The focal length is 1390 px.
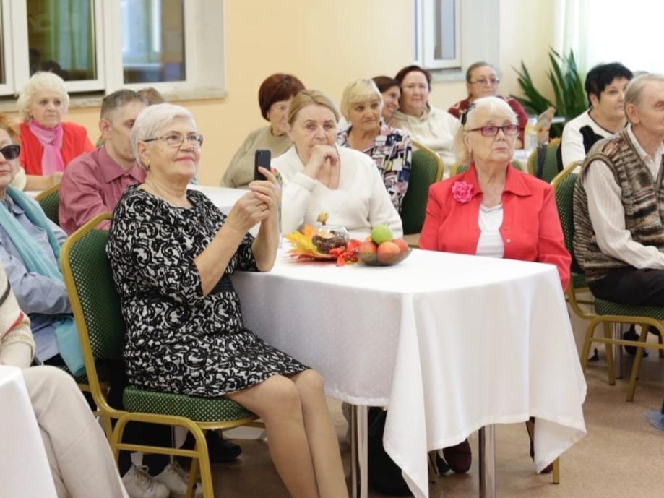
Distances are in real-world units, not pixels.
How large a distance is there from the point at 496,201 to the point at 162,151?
127cm

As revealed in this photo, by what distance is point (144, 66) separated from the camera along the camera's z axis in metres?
8.29

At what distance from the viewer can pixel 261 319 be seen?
3.96 m

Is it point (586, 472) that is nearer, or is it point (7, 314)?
point (7, 314)

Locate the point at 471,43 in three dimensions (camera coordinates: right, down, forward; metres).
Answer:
(1.00, -1.48, 10.07)

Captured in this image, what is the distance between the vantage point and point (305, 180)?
15.6 ft

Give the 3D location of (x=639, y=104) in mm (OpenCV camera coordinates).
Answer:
(1080, -508, 4948)

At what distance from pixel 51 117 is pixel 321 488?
3472mm

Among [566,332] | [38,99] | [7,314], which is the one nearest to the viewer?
[7,314]

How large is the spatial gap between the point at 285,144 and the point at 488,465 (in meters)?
2.32

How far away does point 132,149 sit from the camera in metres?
4.45

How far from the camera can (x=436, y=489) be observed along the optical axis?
4.32 m

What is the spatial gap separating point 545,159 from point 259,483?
275cm

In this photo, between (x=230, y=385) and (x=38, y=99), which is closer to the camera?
(x=230, y=385)

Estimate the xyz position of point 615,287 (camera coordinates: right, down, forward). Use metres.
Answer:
(1.00, 0.14, 4.97)

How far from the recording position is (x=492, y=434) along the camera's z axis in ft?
13.6

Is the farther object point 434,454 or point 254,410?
point 434,454

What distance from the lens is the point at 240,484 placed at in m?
4.35

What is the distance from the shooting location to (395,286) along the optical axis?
369cm

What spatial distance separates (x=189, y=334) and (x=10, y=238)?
676 mm

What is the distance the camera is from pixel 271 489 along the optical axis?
430cm

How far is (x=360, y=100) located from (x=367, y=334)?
6.64ft

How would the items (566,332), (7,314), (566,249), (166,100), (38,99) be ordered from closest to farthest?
1. (7,314)
2. (566,332)
3. (566,249)
4. (38,99)
5. (166,100)
